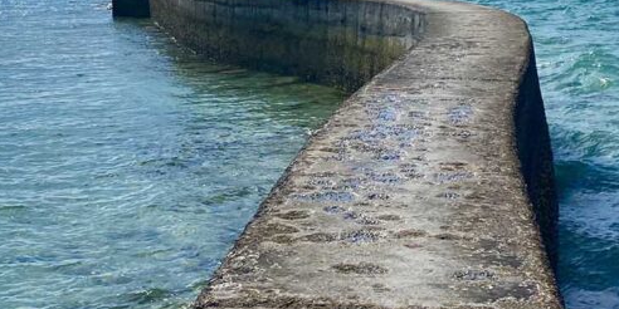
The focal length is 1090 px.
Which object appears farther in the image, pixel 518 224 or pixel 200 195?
pixel 200 195

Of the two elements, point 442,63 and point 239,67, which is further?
point 239,67

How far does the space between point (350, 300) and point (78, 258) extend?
4000 mm

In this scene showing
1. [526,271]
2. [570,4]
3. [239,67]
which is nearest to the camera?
[526,271]

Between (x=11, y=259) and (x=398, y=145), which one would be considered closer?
(x=398, y=145)

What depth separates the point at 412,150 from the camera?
6.04 metres

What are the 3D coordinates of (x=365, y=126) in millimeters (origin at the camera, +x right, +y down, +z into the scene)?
(349, -176, 6747)

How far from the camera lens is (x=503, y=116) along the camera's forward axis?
6891 mm

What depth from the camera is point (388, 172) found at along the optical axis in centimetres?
556

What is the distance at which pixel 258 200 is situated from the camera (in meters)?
8.91

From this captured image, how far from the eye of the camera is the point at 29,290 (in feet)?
22.4

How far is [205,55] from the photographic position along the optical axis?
19795 mm

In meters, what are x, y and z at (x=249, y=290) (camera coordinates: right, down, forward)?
(-0.22, 0.49, 3.95)

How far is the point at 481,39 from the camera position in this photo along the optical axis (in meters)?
10.7

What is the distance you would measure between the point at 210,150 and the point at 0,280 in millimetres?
4204

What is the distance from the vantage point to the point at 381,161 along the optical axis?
580 centimetres

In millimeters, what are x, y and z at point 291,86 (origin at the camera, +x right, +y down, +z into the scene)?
(-253, -971, 15485)

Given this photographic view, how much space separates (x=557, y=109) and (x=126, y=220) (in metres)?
7.18

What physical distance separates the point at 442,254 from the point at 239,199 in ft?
15.9

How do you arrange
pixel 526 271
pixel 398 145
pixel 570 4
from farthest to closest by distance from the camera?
pixel 570 4, pixel 398 145, pixel 526 271

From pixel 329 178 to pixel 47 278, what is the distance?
2463mm

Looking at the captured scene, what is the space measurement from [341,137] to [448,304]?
276cm

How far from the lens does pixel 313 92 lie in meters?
14.8
